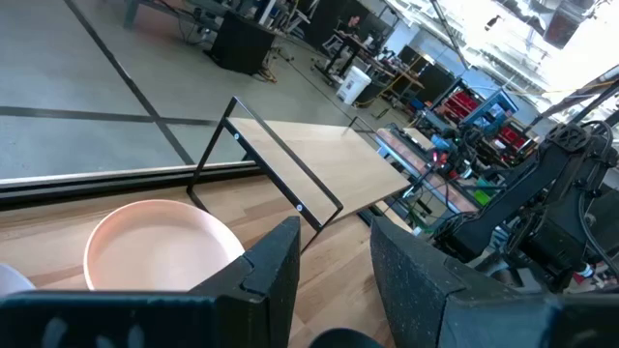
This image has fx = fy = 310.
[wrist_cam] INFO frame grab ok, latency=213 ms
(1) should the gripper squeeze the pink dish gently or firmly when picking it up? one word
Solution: gently
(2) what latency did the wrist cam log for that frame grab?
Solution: The logged latency was 213 ms.
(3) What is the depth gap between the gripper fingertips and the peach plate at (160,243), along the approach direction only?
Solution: 241 mm
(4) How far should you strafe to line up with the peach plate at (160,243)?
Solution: 200 mm left
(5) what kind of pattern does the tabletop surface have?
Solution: wood grain
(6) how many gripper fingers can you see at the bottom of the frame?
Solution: two
